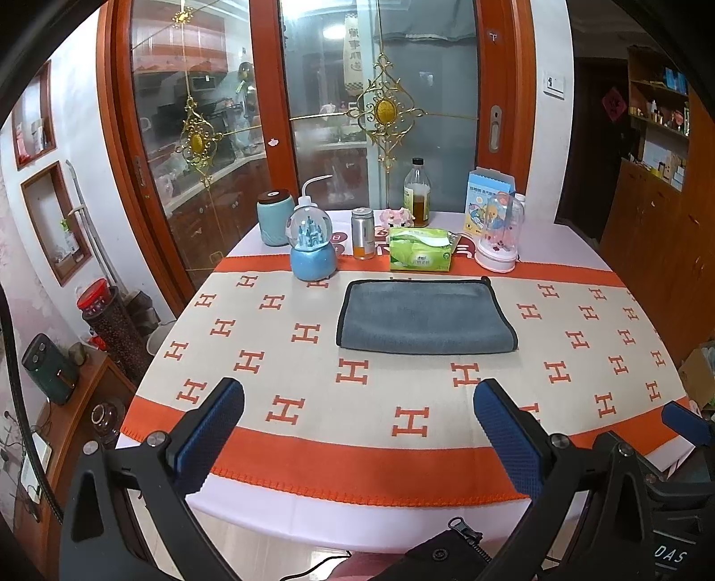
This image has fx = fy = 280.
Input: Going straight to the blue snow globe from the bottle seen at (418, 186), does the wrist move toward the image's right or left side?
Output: left
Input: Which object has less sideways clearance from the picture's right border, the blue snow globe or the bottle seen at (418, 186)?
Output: the bottle
